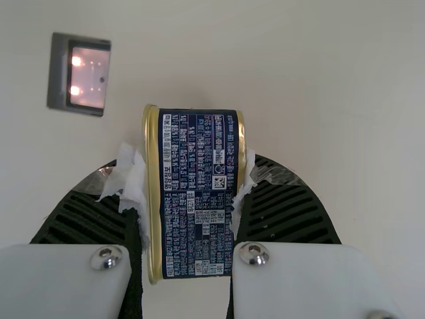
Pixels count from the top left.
(1) For the log: distance between the spot at pixel (x=99, y=108) and the scanner at (x=87, y=76)? Tell me briefly.
Solution: Looks like 0.028 meters.
(2) Depth check: which is nearer the camera, the scanner at (x=87, y=76) or the spot at pixel (x=207, y=151)? Answer in a sentence.
Solution: The spot at pixel (x=207, y=151) is closer to the camera.
(3) Need depth of the spot at pixel (x=396, y=260) from the camera. Tell me briefly.
Solution: Estimated at 0.221 meters.
(4) Depth estimate for the spot at pixel (x=422, y=210), please. Tell me briefly.
Solution: 0.215 meters.
(5) How far is it from the spot at pixel (x=207, y=151) over to the spot at pixel (x=321, y=11)? Tell me briefly.
Solution: ~0.166 meters
(6) Distance of the spot at pixel (x=393, y=82) from the lens? Tell me briefly.
Solution: Looks like 0.205 meters.
